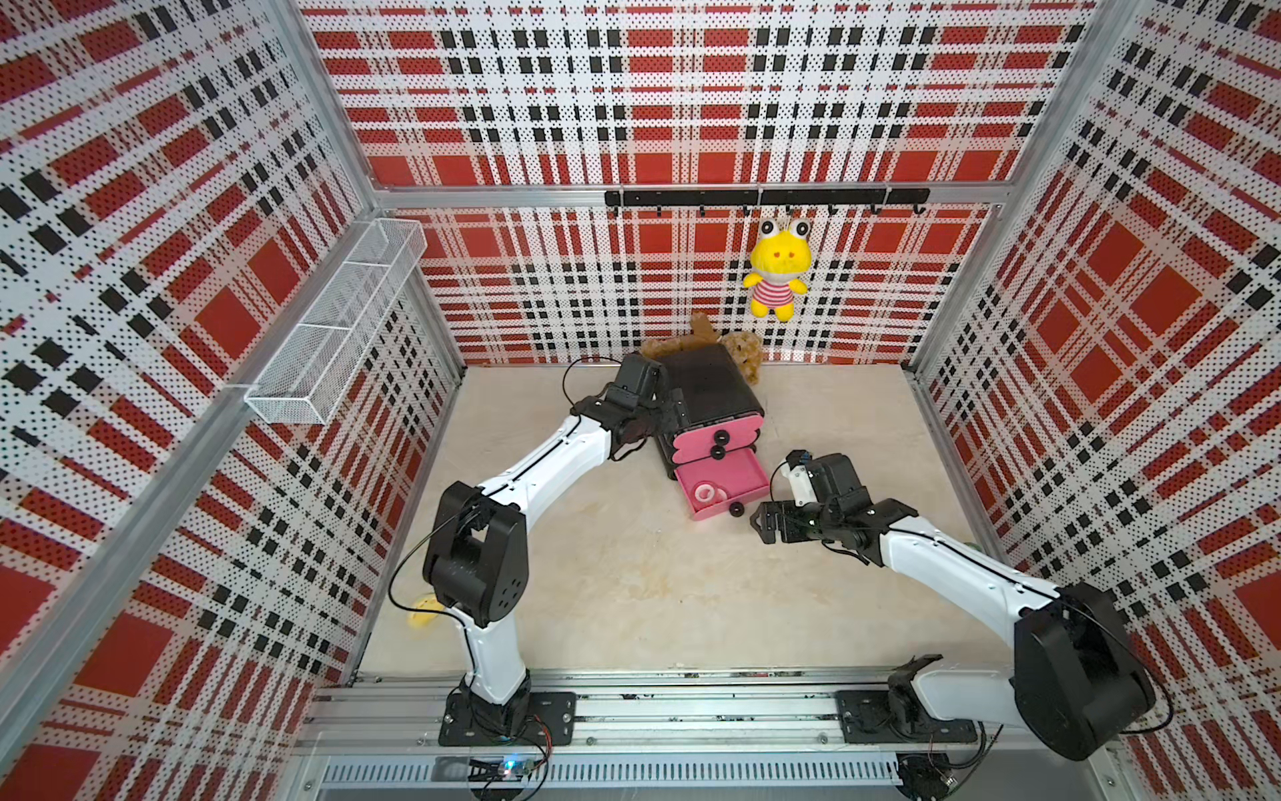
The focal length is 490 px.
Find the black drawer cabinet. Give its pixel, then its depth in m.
(713, 390), 0.971 m
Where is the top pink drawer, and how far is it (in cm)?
(746, 424), 90.6 cm
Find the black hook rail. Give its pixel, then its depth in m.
(702, 197), 0.903 m
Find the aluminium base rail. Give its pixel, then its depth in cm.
(629, 730), 74.2 cm
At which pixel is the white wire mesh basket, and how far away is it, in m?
(304, 382), 0.697 m
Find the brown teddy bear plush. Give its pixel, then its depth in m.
(748, 351), 1.158 m
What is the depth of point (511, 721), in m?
0.657
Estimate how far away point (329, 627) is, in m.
0.813
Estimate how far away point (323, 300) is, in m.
0.757
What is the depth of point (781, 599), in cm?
87.4
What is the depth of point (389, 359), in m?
1.005
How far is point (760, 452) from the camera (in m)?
1.045
